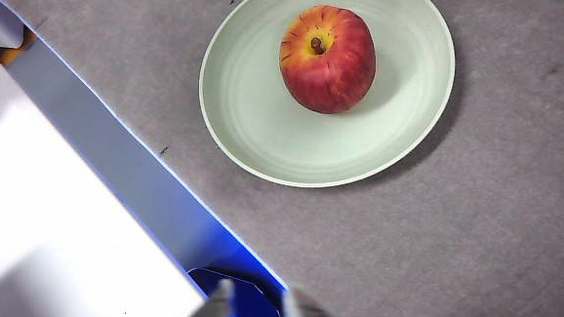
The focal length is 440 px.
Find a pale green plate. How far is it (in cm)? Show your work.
Pixel: (289, 144)
Edges: (199, 82), (452, 82)
Span in pixels = 452 - 199 = 253 px
Physical span ≈ 19.9 cm
Depth = focal length × physical span / span in pixels = 440 × 19.9 / 253 = 34.6 cm
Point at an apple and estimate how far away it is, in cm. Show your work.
Pixel: (326, 46)
Edges: (327, 5), (327, 113)
Span in pixels = 113 - 5 = 108 px
Physical span ≈ 7.5 cm
Depth = focal length × physical span / span in pixels = 440 × 7.5 / 108 = 30.6 cm
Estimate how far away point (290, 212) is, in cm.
34.6
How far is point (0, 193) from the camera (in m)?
0.428
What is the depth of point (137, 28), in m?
0.435
